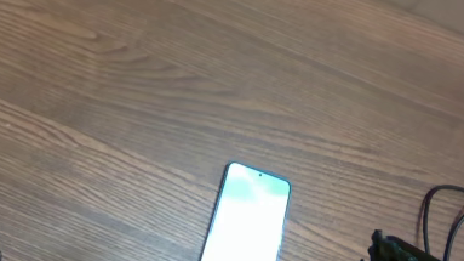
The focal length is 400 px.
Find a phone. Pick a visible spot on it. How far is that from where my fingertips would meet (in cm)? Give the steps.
Where the fingertips would meet: at (182, 252), depth ≈ 9.5 cm
Phone: at (242, 245), depth ≈ 40.5 cm
Ahead = object depth − fingertip depth = 40.5 − 9.5 = 31.0 cm
Right of the fingertips ≈ 5.9 cm
Down from the fingertips ≈ 10.3 cm
Total distance = √(ahead² + right² + down²) = √(31.0² + 5.9² + 10.3²) = 33.2 cm
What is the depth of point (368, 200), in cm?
45.7
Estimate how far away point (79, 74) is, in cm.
45.0
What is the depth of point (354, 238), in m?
0.434
